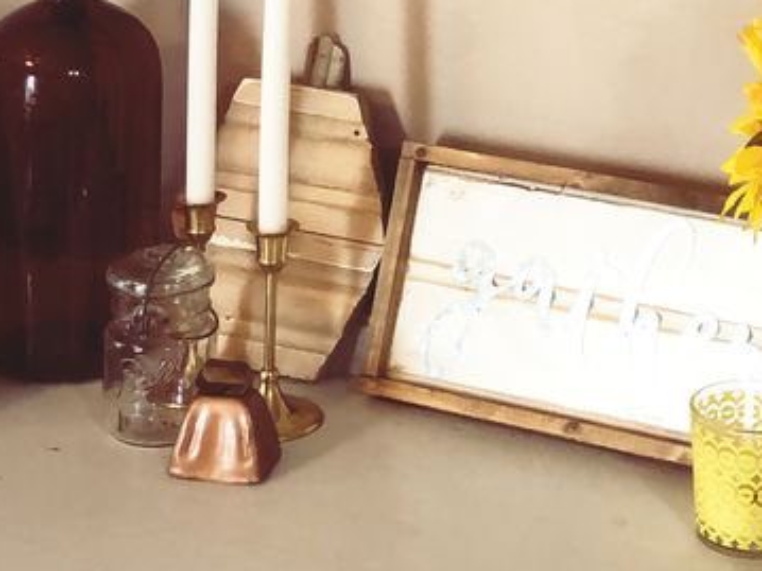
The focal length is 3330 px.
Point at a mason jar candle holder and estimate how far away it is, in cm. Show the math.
Pixel: (156, 340)
Edges: (139, 442), (175, 243)
Span in pixels = √((175 − 139)² + (442 − 243)²) = 202 px
Physical span ≈ 12.5 cm
Depth = focal length × physical span / span in pixels = 3330 × 12.5 / 202 = 206.1 cm
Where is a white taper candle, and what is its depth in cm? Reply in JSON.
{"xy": [274, 83], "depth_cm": 206.7}
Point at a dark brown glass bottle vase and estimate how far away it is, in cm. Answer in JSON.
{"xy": [58, 170], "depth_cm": 211.7}
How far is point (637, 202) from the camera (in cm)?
206.6
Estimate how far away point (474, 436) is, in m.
2.076
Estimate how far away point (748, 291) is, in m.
2.031
